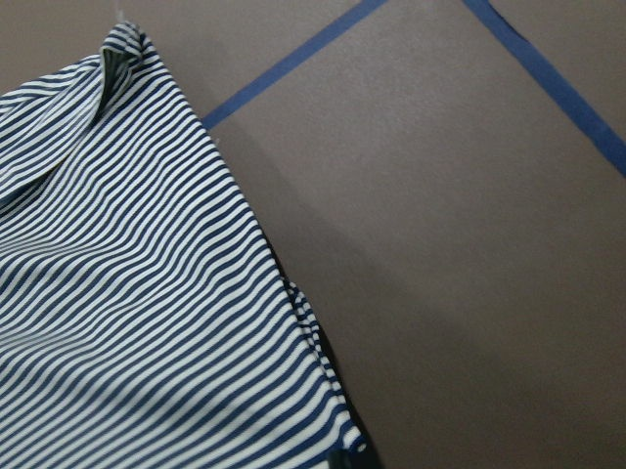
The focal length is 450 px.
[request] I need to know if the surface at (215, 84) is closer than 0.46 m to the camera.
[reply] yes
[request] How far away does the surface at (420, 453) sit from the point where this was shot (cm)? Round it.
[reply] about 19 cm
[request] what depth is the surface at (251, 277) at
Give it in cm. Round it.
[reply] about 21 cm
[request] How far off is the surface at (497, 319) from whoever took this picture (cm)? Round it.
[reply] about 20 cm
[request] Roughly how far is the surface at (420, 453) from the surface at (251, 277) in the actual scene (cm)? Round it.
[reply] about 11 cm
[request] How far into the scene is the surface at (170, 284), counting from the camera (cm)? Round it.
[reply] about 24 cm
